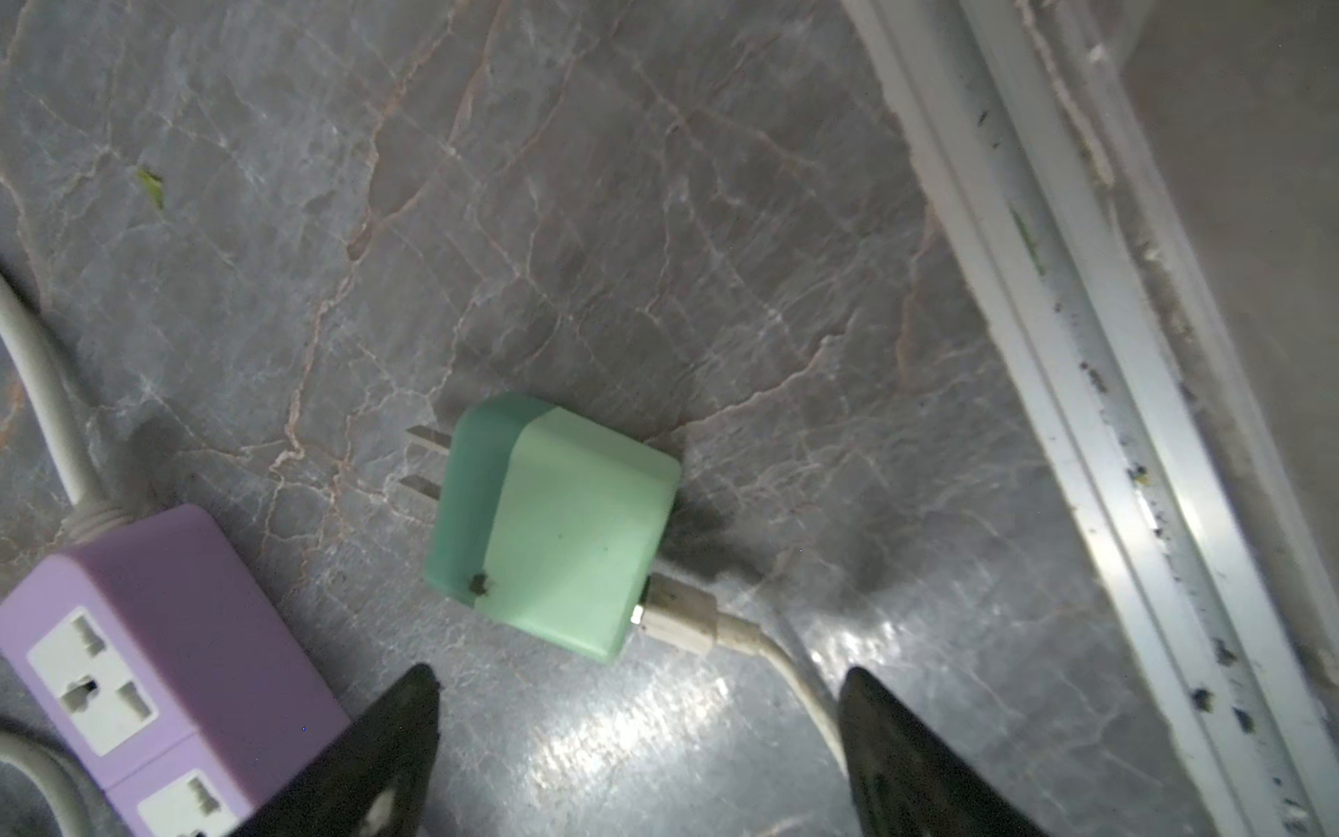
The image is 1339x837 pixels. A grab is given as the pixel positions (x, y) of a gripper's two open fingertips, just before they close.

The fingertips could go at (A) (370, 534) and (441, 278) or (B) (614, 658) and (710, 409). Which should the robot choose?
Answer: B

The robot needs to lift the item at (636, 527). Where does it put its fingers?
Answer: [[584, 686], [655, 328]]

